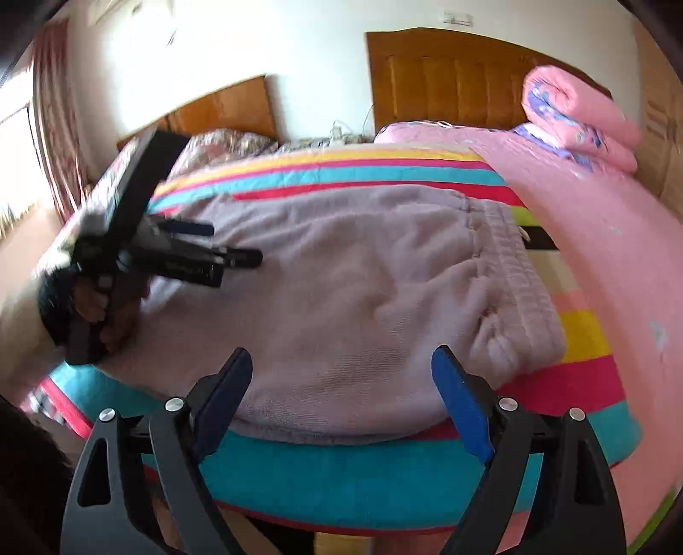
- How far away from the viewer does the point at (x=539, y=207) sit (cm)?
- I'd estimate 44.6 cm.
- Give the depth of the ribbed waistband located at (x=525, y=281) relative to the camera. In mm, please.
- Roughly 151 mm.
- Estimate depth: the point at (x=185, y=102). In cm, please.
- Close to 127.7 cm.
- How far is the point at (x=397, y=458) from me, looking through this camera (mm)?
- Around 117 mm.
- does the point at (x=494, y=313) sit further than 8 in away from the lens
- no
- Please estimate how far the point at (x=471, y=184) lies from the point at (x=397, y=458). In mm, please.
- Straight line: 351 mm.
